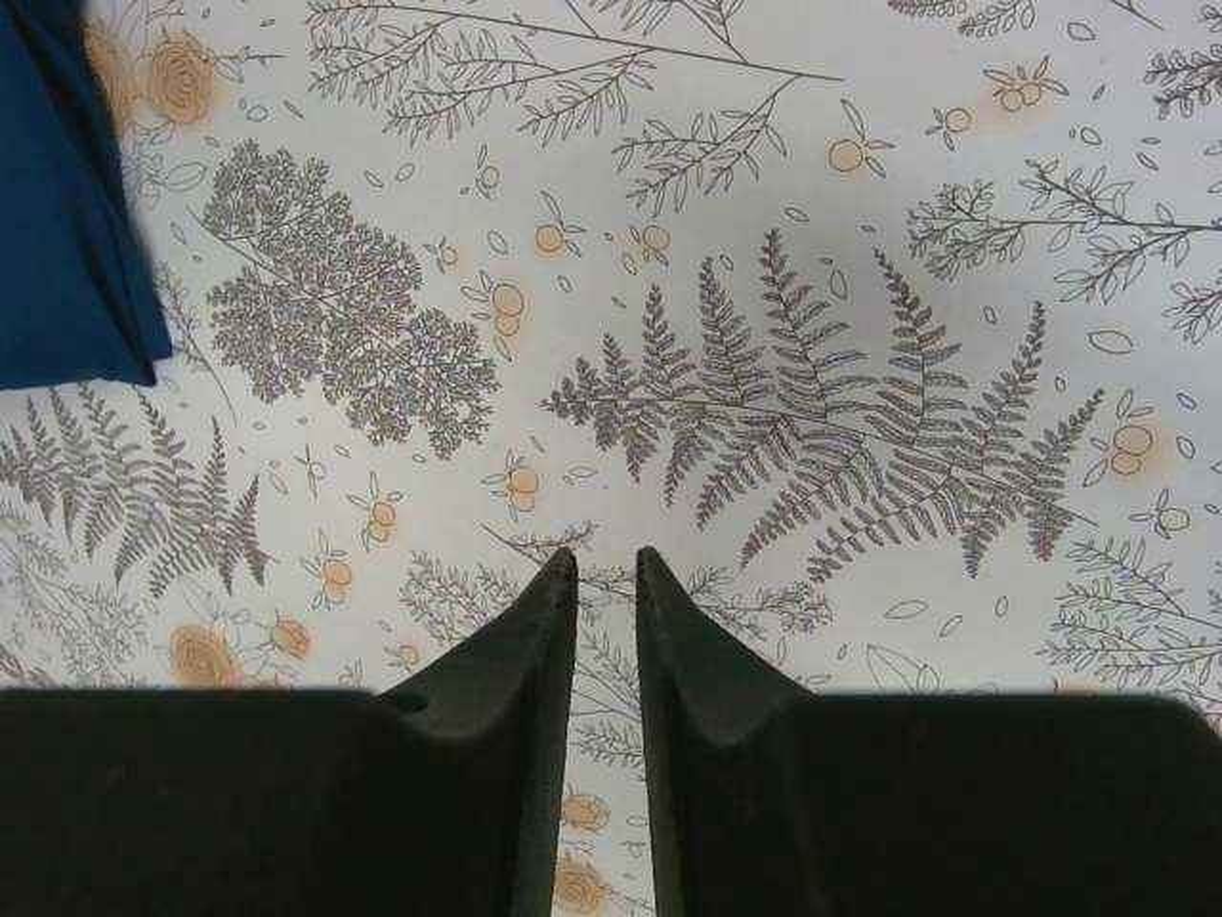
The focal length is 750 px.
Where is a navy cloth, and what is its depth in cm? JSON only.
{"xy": [83, 316], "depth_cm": 29.1}
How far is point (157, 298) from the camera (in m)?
0.285
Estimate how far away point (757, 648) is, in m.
0.246
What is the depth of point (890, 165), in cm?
19.5
